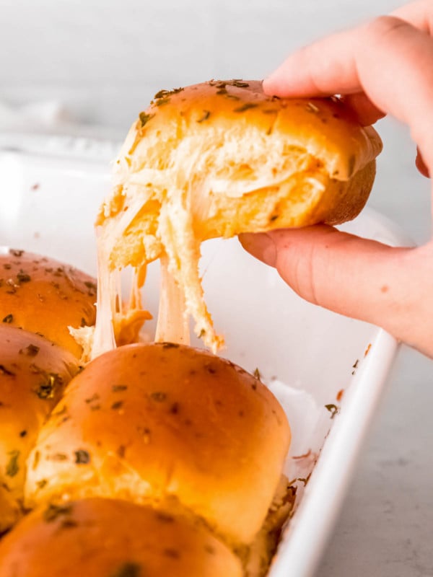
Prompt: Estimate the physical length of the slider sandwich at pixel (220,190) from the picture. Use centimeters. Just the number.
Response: 7.3

